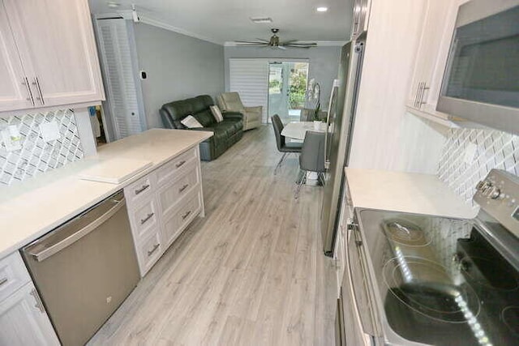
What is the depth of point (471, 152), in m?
1.365
